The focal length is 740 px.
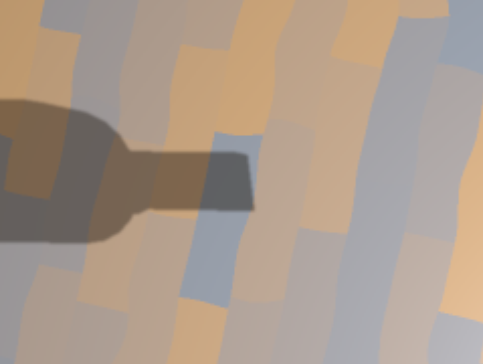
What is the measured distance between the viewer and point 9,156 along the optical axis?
26.9cm

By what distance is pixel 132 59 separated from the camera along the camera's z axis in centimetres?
26.4

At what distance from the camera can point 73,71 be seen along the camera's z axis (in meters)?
0.27

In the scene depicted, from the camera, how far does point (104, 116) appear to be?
263 millimetres

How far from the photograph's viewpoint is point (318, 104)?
0.25 m

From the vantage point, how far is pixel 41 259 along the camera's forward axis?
26.0 cm

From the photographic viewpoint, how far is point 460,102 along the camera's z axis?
0.773 feet

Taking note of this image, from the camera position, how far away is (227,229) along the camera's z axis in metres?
0.25

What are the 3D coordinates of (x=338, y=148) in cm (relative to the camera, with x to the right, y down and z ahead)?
(3.2, -1.1, 24.3)

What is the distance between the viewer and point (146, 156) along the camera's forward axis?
0.26 metres
